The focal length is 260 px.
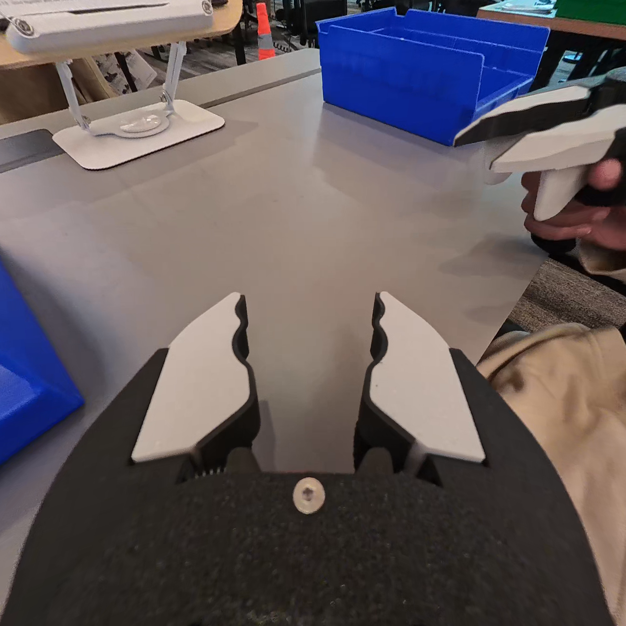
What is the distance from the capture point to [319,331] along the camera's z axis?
211 mm

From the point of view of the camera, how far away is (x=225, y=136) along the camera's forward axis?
1.358 ft

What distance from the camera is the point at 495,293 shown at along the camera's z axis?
0.232m

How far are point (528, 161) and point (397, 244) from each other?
122mm

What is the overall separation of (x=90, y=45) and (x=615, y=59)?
210.5cm

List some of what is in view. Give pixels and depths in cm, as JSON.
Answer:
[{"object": "blue box", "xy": [407, 77], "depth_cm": 37.0}, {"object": "white stand", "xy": [135, 132], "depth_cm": 40.1}, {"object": "grey table", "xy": [288, 210], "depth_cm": 30.3}, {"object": "cream sleeve", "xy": [558, 423], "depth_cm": 24.5}]

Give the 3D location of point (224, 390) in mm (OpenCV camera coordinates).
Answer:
(-25, 22, 74)

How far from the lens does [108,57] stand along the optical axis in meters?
1.669

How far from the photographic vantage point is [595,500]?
19.3 centimetres

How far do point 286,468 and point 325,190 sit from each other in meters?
0.300

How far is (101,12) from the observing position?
0.262m

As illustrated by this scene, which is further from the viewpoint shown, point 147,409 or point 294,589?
point 147,409

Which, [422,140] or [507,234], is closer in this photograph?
[507,234]

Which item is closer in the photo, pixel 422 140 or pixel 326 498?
pixel 326 498

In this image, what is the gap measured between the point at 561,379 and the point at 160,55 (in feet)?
16.306

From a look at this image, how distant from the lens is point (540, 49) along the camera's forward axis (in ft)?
1.311

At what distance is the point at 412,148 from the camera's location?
1.284 ft

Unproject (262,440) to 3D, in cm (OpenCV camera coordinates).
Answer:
(-3.1, 8.0, 16.5)
